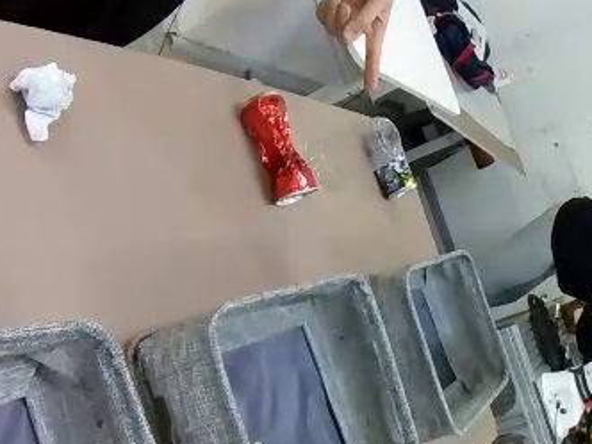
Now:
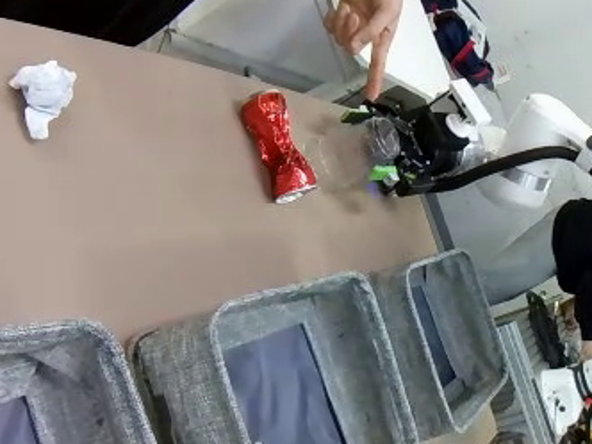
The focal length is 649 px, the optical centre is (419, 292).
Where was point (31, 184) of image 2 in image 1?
[31, 186]
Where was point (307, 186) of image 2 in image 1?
[307, 188]
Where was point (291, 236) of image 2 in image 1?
[291, 238]
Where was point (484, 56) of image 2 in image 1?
[484, 58]
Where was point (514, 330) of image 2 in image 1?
[515, 333]
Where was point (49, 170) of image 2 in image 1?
[49, 172]
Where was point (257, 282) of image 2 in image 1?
[257, 284]
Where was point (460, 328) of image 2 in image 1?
[461, 330]
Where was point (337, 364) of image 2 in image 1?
[337, 366]
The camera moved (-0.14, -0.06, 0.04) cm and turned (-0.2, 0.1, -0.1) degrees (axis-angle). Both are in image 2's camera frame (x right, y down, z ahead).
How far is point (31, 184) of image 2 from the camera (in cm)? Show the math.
Same point in image 1: (31, 186)
Lens distortion: too large to triangulate
Depth ≈ 42.3 cm
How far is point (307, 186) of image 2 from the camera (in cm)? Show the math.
Same point in image 1: (307, 188)
Lens distortion: small
With the camera's turn undone = (307, 188) rotated by (0.2, -0.1, 0.1) degrees = (306, 185)
Shift in x = 306 - 307 = -1 px, too small to triangulate
Depth ≈ 71.5 cm
